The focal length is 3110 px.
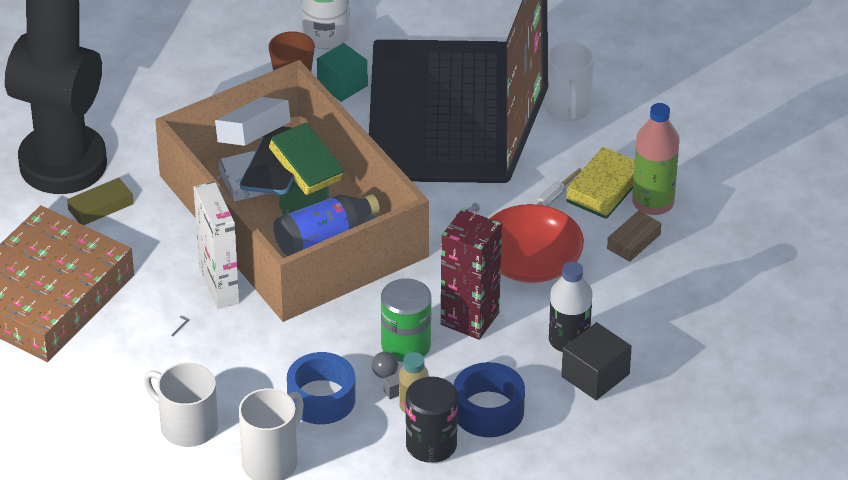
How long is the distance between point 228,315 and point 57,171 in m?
0.394

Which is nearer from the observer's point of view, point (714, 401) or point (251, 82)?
point (714, 401)

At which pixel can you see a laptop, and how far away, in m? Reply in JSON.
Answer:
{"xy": [460, 101], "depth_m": 5.005}

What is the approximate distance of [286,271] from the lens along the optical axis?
460.1 centimetres

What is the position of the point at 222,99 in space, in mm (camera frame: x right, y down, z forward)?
(-314, -219, 4855)

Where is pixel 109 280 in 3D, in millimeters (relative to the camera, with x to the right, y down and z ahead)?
(-472, 61, 4675)

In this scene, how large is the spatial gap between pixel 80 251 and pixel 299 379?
1.333ft

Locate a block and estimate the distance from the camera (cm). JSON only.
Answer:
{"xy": [634, 236], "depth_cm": 476.7}

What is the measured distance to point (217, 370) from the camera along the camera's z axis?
459.8 centimetres

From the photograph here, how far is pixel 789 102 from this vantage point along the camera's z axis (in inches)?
197.84

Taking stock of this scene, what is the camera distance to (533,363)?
4.610 meters

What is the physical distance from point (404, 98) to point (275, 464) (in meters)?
0.828

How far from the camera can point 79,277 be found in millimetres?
4650

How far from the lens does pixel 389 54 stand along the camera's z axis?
508.8 cm

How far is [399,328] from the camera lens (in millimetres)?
4557

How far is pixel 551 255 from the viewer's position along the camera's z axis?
4767mm

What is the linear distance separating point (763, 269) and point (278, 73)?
2.688 feet

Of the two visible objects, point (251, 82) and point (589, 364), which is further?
point (251, 82)
